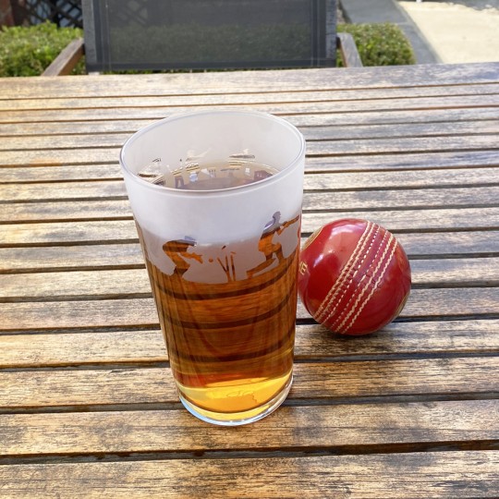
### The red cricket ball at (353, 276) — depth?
~59.9cm.

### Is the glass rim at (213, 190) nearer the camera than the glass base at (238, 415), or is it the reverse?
The glass rim.

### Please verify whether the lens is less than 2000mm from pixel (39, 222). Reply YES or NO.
YES.

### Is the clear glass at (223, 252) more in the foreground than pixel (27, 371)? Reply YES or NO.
YES.

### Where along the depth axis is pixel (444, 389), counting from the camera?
~58.3cm.

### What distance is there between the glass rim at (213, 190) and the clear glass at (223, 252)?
~3.6cm.

